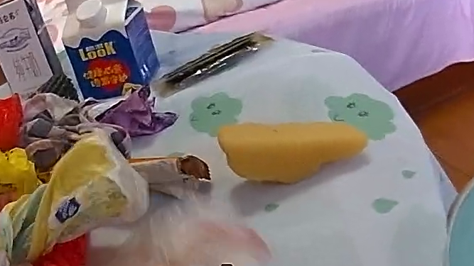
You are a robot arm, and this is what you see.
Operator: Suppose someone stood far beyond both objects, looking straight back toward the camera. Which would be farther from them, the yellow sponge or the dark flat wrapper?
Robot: The yellow sponge
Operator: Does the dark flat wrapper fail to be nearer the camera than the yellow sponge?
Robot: Yes
